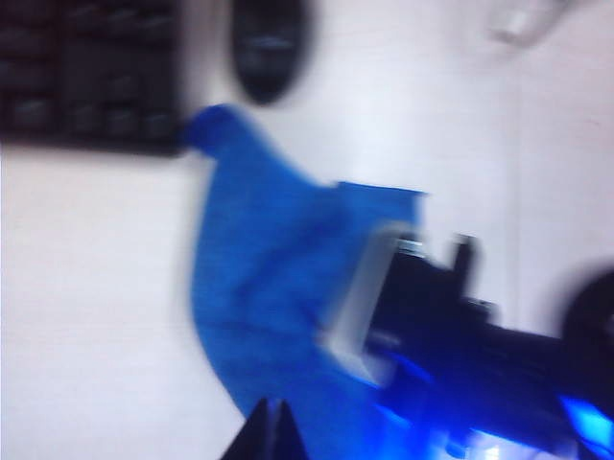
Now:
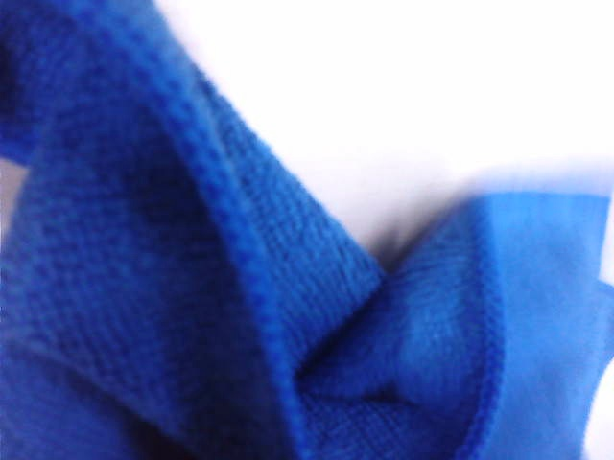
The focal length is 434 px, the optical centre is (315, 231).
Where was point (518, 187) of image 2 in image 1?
[329, 185]
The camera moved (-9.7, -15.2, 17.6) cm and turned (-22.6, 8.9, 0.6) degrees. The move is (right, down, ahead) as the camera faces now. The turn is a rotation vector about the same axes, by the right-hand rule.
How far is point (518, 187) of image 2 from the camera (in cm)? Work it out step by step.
Match in image 1: (329, 185)
Lens distortion: small
Corrected for the turn = (329, 185) rotated by (22.6, -8.9, -0.6) degrees = (256, -7)
Disparity in x = 256 − 518 = -262 px
Pixels from centre = 256 − 315 = -59 px
Depth = (focal length × move right − pixels from centre × move ahead) ÷ disparity = (434 × (-9.7) − (-59) × 17.6) ÷ (-262) = (-4209.8 − (-1038.4)) ÷ (-262) = -3171.4 ÷ (-262) = 12.1 cm
